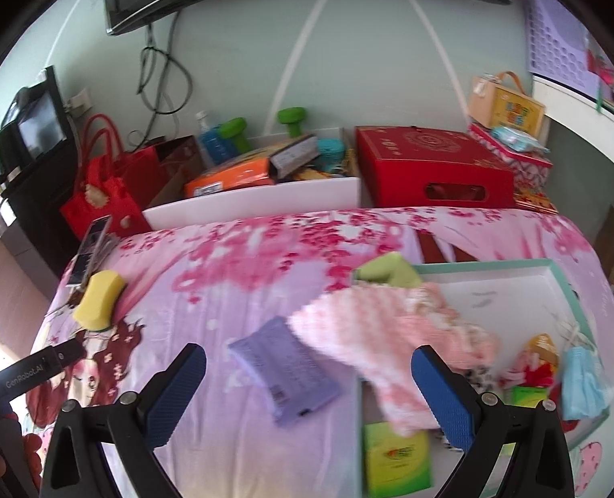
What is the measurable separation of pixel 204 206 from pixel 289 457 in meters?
0.396

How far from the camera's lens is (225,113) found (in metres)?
0.578

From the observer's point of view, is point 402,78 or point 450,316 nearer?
point 450,316

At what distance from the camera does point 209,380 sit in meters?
0.202

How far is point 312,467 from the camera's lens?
0.137m

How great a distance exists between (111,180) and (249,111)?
38.5 cm

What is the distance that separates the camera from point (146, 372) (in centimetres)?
20.8

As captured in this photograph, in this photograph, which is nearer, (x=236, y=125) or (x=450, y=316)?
(x=450, y=316)

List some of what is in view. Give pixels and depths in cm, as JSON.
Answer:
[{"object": "purple packet", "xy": [286, 367], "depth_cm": 19.4}]

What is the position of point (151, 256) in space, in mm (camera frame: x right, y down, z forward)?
(-259, 7, 357)

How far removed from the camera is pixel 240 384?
19.8 cm

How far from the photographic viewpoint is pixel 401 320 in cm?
15.8

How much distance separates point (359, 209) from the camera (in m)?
0.379

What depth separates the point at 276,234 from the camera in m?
0.350

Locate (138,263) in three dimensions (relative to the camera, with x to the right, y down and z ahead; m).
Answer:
(-0.285, 0.018, 0.350)

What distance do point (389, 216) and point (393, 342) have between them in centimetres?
23.2

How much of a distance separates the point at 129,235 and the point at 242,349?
440mm

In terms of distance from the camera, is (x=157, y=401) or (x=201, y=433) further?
(x=201, y=433)
